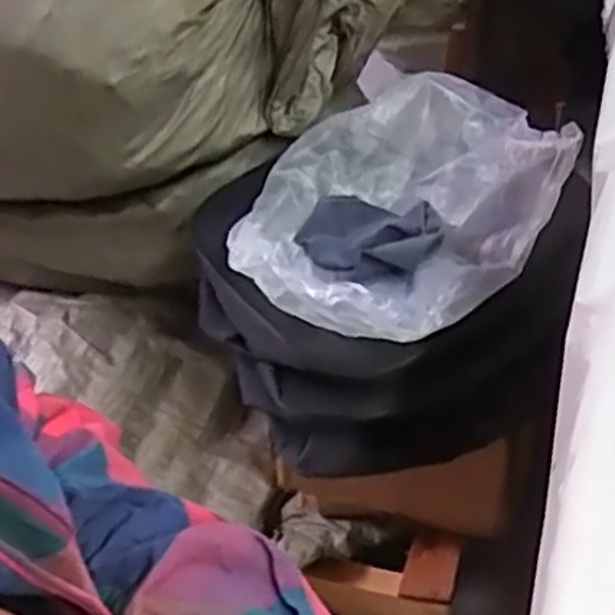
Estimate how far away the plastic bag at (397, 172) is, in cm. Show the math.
Opposite edges: (460, 77), (339, 335)
Real size ~ 34.3 cm
Apparent size = sqrt((460 - 339)**2 + (335 - 77)**2) = 285 px
Focal length ~ 870 px
Distance from the camera = focal length * real size / apparent size = 870 * 34.3 / 285 = 104.7 cm
